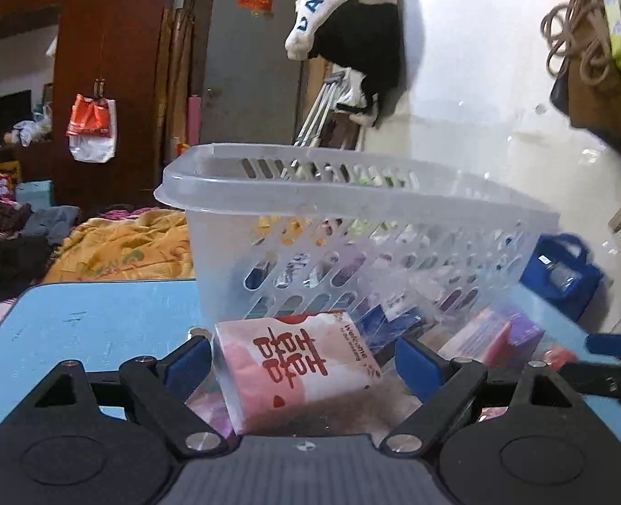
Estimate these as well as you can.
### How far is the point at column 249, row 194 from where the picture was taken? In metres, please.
0.140 m.

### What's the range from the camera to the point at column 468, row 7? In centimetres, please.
79.1 cm.

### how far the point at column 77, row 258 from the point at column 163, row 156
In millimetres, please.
1579 mm.

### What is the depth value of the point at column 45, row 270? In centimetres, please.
81.4 cm.

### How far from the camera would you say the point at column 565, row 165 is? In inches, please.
23.7 in.

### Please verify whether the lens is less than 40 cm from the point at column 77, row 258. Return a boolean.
False

